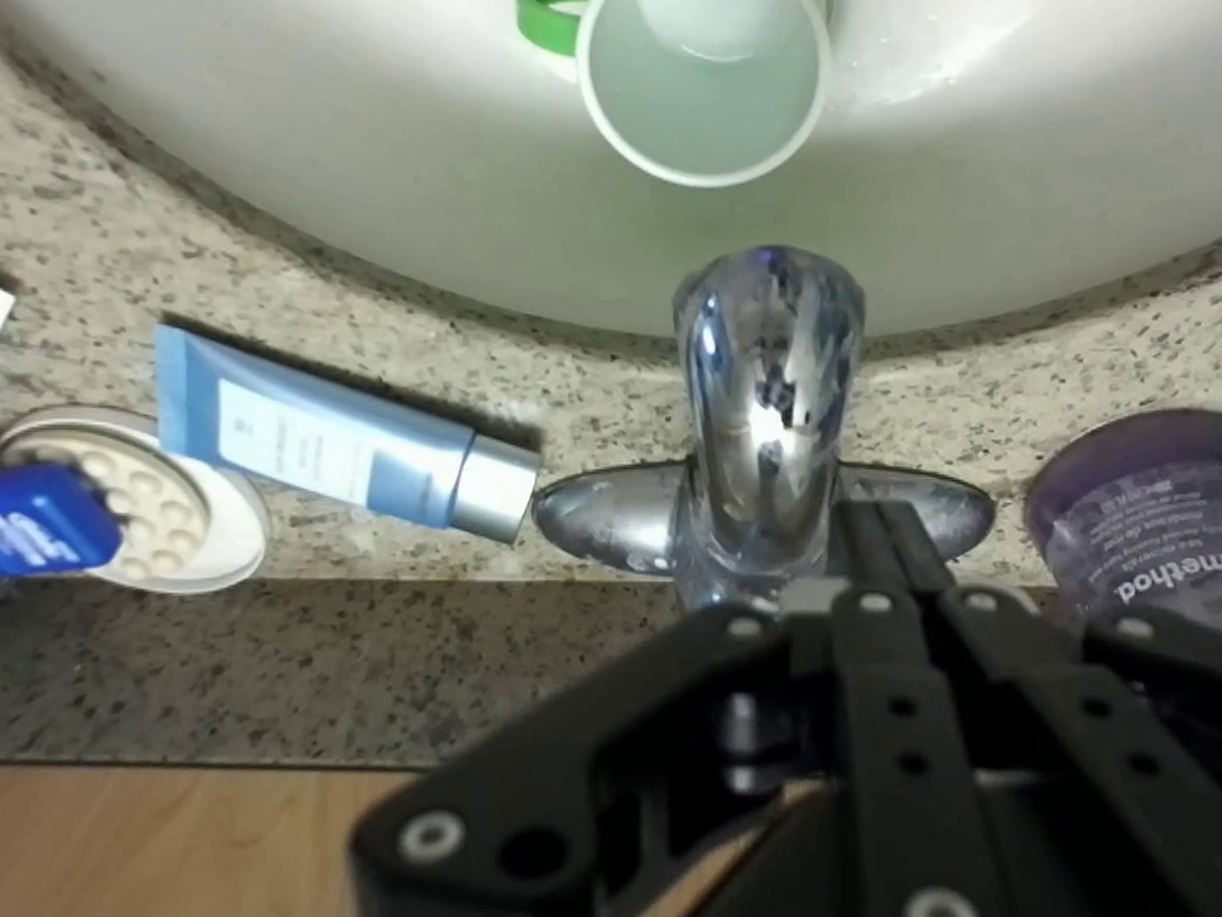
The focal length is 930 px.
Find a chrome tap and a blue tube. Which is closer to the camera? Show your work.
Chrome tap: pixel (769, 382), depth ≈ 20.0 cm
Blue tube: pixel (325, 428), depth ≈ 28.6 cm
Compare the depths: 20.0 < 28.6
Closer: chrome tap
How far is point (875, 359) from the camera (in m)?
0.289
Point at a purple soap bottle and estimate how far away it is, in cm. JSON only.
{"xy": [1171, 524], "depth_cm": 27.3}
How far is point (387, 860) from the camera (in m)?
0.081
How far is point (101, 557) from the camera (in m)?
0.313
